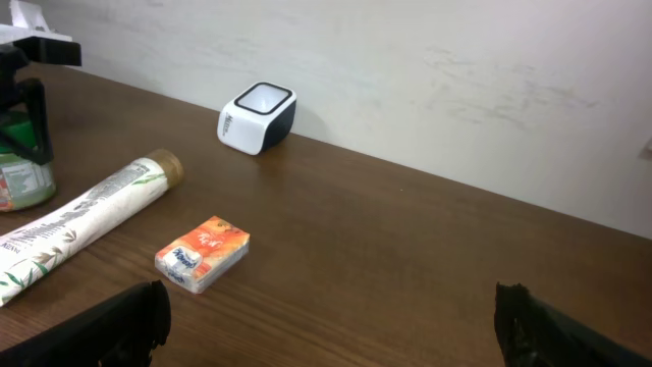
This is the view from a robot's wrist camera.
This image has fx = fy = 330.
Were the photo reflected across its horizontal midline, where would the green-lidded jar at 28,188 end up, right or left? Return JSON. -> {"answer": "left"}
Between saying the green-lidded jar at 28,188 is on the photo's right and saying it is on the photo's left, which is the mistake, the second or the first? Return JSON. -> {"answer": "the first"}
